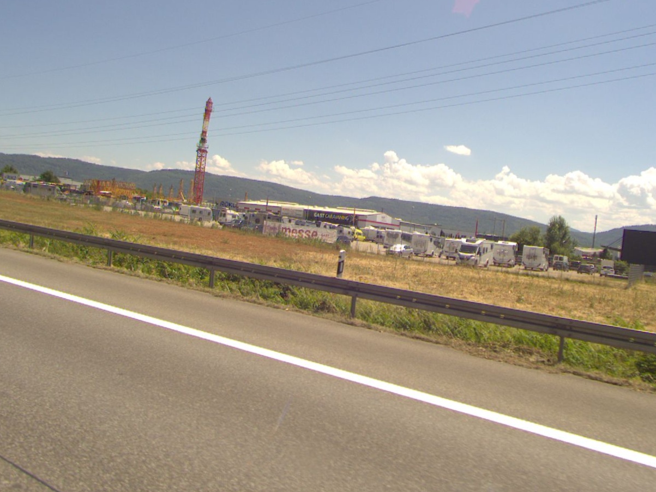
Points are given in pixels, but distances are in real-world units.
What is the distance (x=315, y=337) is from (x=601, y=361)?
19.2 ft

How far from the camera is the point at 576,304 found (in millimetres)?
19531

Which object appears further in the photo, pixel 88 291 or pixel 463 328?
pixel 463 328

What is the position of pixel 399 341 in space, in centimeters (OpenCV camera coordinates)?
(121, 154, 895)

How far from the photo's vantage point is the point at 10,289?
9420mm

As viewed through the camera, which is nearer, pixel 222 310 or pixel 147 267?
pixel 222 310

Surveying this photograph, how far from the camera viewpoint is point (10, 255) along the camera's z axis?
15.4 m

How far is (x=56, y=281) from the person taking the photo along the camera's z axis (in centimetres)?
1102

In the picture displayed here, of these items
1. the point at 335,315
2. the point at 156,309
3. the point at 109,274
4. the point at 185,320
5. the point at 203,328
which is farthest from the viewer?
the point at 109,274

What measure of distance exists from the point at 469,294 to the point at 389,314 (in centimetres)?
743

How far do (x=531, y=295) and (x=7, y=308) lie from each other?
59.6ft

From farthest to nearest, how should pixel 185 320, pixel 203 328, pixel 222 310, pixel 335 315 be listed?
pixel 335 315, pixel 222 310, pixel 185 320, pixel 203 328

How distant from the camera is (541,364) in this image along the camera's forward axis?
8.37m

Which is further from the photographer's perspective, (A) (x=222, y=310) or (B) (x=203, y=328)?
(A) (x=222, y=310)

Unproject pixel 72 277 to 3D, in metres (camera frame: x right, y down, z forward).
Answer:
(-5.65, 0.66, 12.20)

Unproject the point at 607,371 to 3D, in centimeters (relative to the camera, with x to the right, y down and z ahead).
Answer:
(448, 194, 845)

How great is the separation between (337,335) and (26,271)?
24.6 ft

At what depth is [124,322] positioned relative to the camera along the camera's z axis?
7.77 meters

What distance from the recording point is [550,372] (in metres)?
7.82

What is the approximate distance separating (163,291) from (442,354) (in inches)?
249

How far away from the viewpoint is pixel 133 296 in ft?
34.1

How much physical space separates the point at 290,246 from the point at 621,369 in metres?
30.6

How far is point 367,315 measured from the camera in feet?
42.3
